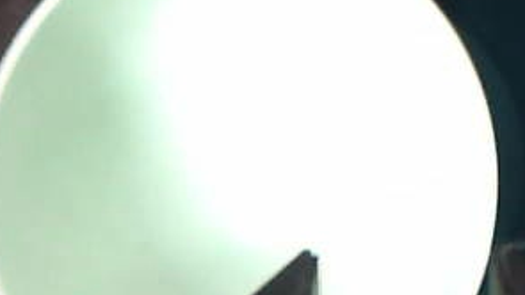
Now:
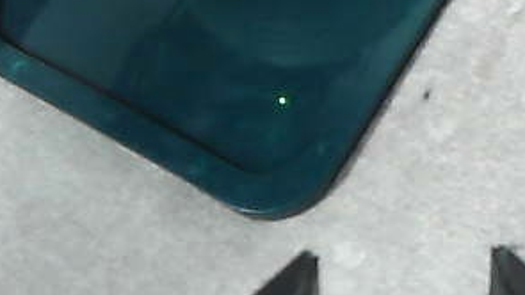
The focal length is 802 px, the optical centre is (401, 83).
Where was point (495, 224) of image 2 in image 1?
out of view
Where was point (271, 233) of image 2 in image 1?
out of view
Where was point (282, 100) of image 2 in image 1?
out of view
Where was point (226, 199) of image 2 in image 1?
out of view
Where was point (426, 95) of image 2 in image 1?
out of view
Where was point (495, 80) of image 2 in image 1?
out of view
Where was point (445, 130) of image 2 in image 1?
out of view
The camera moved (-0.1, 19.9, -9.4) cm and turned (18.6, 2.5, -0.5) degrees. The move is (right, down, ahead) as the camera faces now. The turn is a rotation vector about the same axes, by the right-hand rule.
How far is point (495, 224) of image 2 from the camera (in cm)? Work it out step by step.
Match in image 1: out of view, so can't triangulate
Depth ≈ 25.4 cm
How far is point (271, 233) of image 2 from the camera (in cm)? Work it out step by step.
Match in image 1: out of view, so can't triangulate
Depth ≈ 26.3 cm
